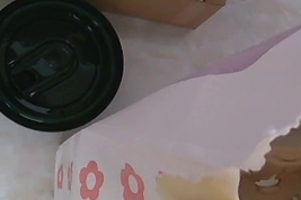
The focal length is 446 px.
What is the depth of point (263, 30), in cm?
38.4
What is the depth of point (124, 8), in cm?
33.1
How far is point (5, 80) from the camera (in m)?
0.279
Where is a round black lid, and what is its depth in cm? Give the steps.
Pixel: (51, 62)
Edges: (0, 112), (100, 12)
Span in pixels = √((100 - 0)² + (112 - 12)²) = 141 px
Real span ≈ 9.0 cm
Distance from the camera = focal length × real span / span in pixels = 446 × 9.0 / 141 = 28.5 cm
